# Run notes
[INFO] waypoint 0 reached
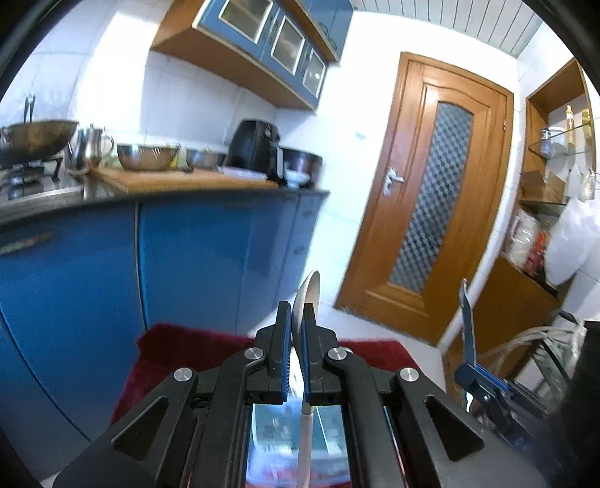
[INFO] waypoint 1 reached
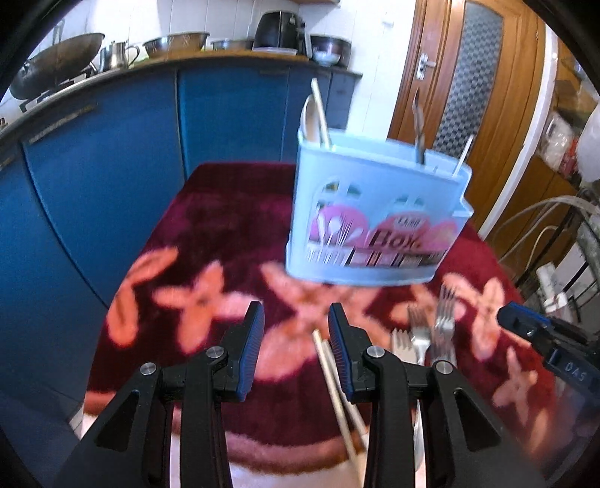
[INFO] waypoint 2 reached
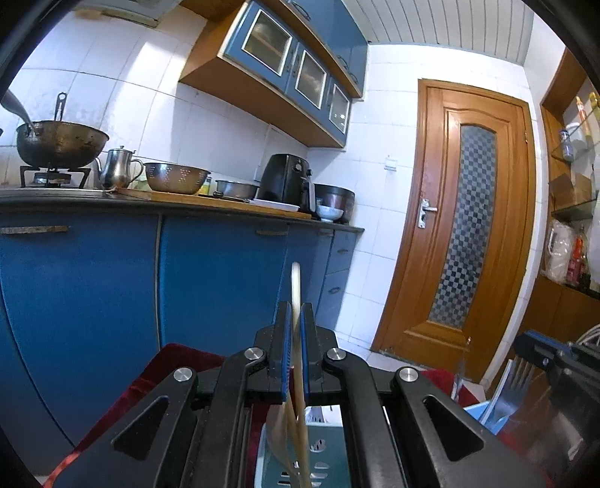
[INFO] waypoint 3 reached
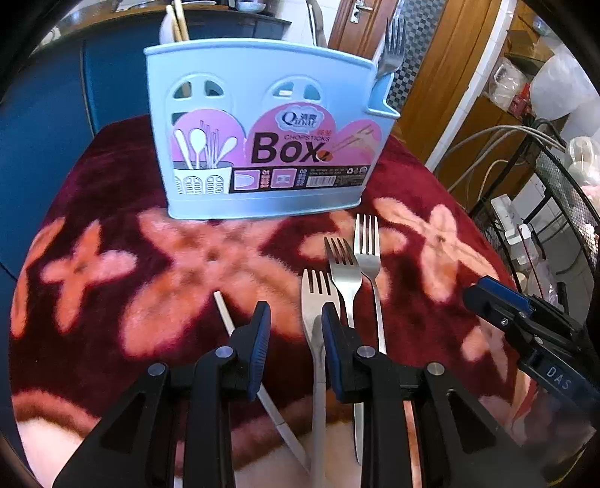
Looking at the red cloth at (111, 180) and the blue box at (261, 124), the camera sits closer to the blue box.
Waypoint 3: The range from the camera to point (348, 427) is 10.4cm.
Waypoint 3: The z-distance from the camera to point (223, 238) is 17.0cm.
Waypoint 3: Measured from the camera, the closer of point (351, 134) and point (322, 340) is point (322, 340).
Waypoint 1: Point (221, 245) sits 26.3cm from the camera.
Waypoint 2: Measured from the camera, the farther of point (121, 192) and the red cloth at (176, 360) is point (121, 192).
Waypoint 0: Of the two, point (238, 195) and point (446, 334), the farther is point (446, 334).
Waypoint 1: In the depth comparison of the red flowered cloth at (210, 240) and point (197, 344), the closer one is point (197, 344).
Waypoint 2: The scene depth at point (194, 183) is 59.9cm.
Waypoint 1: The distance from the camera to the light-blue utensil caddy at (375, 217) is 18.7cm.
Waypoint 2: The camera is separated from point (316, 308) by 120.4cm.
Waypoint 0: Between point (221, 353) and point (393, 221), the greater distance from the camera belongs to point (393, 221).
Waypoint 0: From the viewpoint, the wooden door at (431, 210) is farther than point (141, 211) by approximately 86.8cm.
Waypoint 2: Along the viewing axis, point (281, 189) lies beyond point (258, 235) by 38.2cm.
